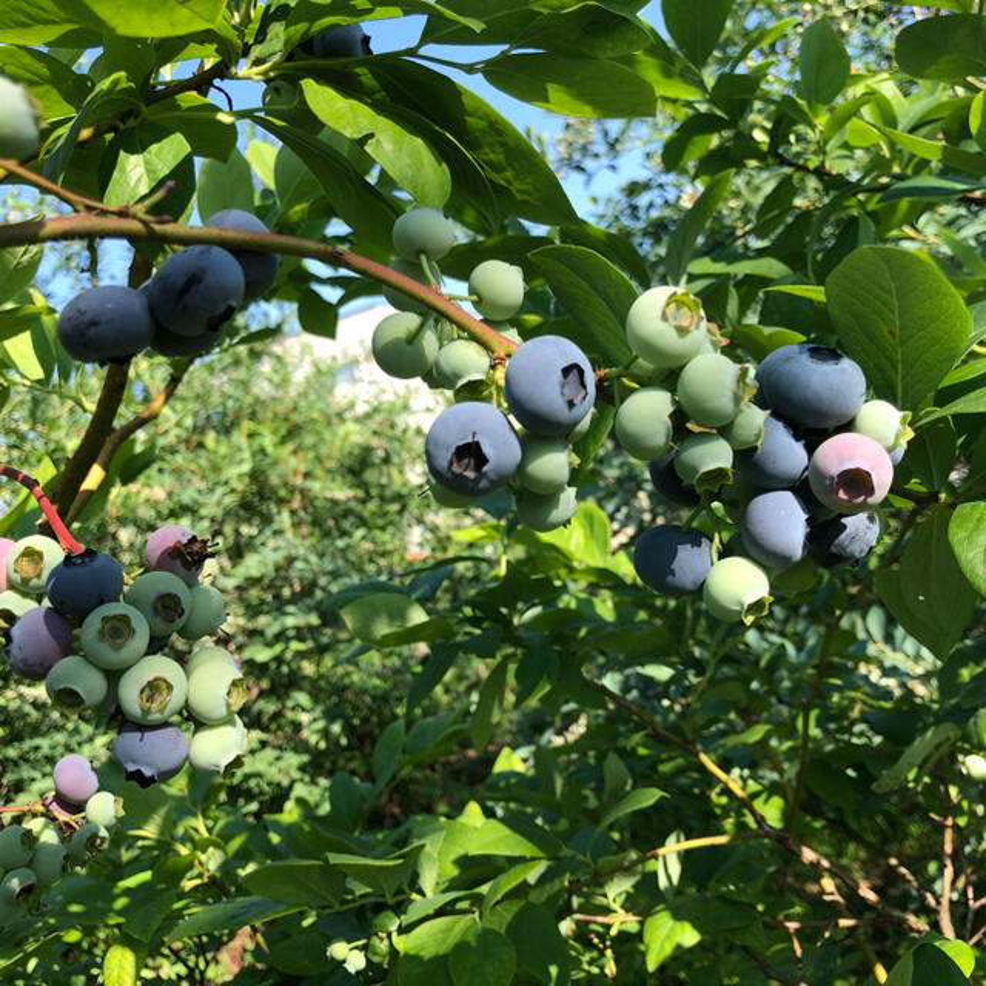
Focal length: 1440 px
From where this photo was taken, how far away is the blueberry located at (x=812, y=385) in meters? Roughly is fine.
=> Roughly 0.23 m.
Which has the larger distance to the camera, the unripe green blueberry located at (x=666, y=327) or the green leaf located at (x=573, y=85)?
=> the green leaf
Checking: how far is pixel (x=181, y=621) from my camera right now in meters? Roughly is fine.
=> That's 0.28 m.
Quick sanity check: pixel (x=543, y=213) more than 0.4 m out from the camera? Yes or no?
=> No.
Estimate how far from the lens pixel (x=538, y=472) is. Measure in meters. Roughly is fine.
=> About 0.23 m.
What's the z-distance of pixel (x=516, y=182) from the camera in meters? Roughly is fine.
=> The camera is 0.28 m from pixel (x=516, y=182).
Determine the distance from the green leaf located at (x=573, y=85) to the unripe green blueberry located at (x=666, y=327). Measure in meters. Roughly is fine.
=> Roughly 0.08 m.
